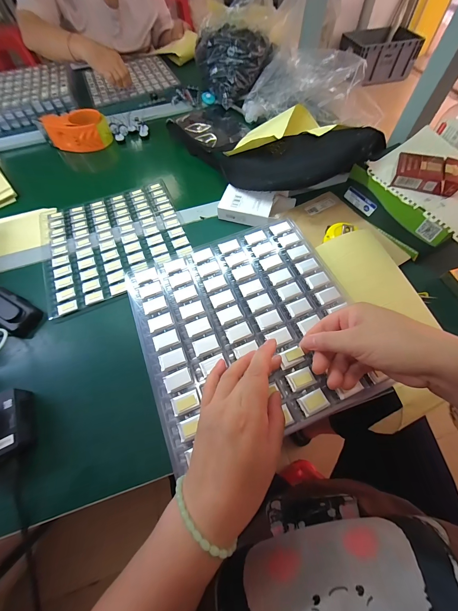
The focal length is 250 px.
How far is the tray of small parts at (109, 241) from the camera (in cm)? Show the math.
Endpoints: (45, 279), (182, 226)
Actual span ≈ 28.5 cm
Apparent span = √((182 − 45)² + (279 − 226)²) = 147 px
Depth = focal length × actual span ÷ apparent span = 250 × 28.5 ÷ 147 = 48.5 cm
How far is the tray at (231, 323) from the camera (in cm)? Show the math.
Endpoints: (148, 377), (345, 301)
Actual span ≈ 26.8 cm
Apparent span = √((345 − 148)² + (377 − 301)²) = 211 px
Depth = focal length × actual span ÷ apparent span = 250 × 26.8 ÷ 211 = 31.8 cm
